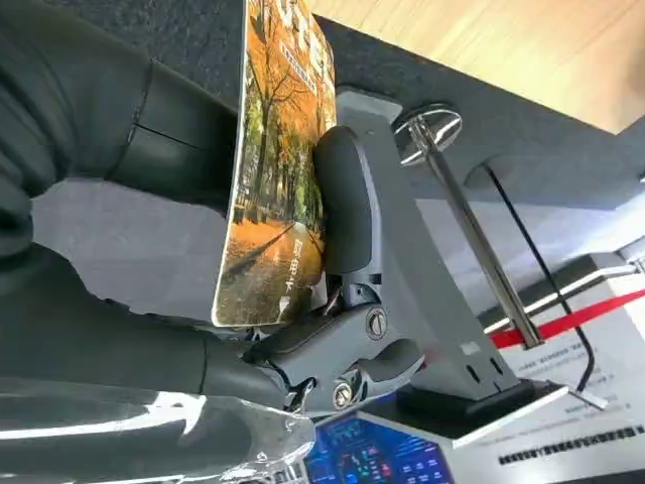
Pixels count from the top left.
**Checking: how far is the point at (453, 303) from the point at (626, 87)?
A. 817 millimetres
B. 1721 millimetres**
A

**How long would a straight line from the point at (497, 385) to the point at (405, 399) be?
A. 240 millimetres
B. 440 millimetres**
A

**Report the depth value at the point at (626, 87).
A. 139 millimetres
B. 252 millimetres
C. 76 millimetres
D. 458 millimetres**
D

**How far off is the point at (459, 320) from whoever took this picture?
A. 1176 millimetres
B. 2372 millimetres**
A

**Along the viewing direction, how far away is the point at (411, 290)?
A. 574 millimetres
B. 1150 millimetres**
B

